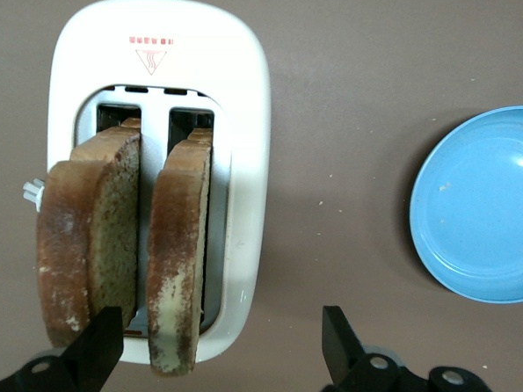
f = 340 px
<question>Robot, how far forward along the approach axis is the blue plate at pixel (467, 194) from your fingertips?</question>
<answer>Looks like 0.186 m.</answer>
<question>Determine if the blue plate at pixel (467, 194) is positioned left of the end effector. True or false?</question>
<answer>False.</answer>
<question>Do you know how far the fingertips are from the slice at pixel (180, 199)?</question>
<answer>The gap is 0.068 m.</answer>
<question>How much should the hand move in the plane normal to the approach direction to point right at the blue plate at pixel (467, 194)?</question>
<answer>It's 0.238 m right and 0.036 m up in the gripper's frame.</answer>
